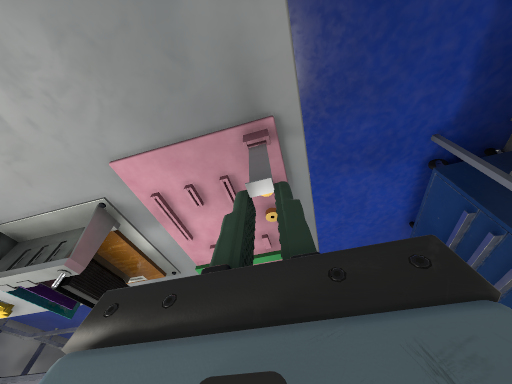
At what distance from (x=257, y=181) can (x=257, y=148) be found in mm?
71

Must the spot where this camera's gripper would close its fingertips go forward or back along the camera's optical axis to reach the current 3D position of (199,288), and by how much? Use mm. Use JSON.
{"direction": "back", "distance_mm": 89}

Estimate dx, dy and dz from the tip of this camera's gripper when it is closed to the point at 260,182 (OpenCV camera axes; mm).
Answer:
(-3, -10, -16)

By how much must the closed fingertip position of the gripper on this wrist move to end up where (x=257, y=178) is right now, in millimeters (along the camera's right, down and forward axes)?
(-5, -15, 5)

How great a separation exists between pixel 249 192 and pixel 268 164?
0.039 metres

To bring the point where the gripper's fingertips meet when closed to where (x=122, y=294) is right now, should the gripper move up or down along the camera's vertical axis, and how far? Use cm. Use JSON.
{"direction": "down", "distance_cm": 3.1}

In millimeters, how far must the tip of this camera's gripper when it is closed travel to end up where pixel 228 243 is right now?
61

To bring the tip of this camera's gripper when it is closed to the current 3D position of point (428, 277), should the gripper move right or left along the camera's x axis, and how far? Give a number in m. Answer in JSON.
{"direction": "right", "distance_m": 0.034}

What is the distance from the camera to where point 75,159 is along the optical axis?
0.239 metres

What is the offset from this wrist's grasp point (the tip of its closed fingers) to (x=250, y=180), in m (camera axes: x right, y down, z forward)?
(-0.011, -0.013, 0.005)

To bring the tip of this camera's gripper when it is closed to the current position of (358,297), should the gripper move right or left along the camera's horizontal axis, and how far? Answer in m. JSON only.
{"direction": "right", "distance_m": 0.018}

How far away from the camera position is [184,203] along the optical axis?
0.281 meters

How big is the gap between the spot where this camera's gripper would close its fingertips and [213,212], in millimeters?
159

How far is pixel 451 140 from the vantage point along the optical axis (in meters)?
1.147

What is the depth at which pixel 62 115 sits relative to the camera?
207mm

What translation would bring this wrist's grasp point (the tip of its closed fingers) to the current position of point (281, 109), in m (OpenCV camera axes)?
(0.020, -0.089, 0.057)

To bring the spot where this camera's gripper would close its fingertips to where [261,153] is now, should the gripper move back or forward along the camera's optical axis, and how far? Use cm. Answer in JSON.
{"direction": "forward", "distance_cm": 3.4}

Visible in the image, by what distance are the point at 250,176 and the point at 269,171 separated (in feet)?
0.052

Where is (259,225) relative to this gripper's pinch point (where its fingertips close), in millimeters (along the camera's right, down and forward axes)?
(-1, 48, 162)

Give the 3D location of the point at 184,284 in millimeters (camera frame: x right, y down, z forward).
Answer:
(-23, 30, 67)
